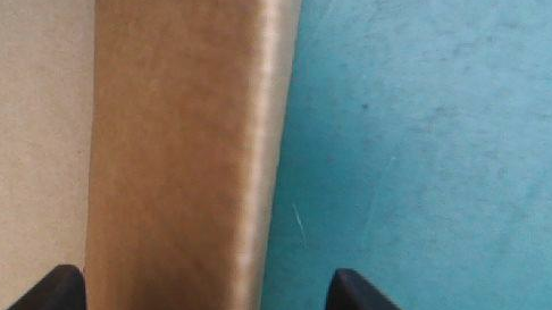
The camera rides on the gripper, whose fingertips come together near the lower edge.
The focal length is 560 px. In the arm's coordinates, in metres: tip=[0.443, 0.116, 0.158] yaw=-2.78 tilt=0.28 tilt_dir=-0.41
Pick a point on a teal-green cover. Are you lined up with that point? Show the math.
Teal-green cover: pixel (420, 174)
Spot straight below the gripper: (243, 222)
Gap right in the picture ≈ 0.055 m
Gap up in the picture ≈ 0.020 m
Picture right, in the arm's axes = (cos(yaw), sin(yaw)) = (cos(-2.78), sin(-2.78)) = (-0.935, -0.354)
Picture up, in the arm's axes = (-sin(yaw), cos(yaw)) = (0.354, -0.935)
Move = gap right · picture right + gap up · picture up = 0.055 · (-0.935, -0.354) + 0.020 · (0.354, -0.935) = (-0.044, -0.038) m
Goal = tip + move = (0.443, 0.116) + (-0.044, -0.038) = (0.399, 0.078) m
Distance to move = √((-0.044)² + (-0.038)²) = 0.058 m
Lined up (within 0.02 m)? 0.058 ≥ 0.02, so no
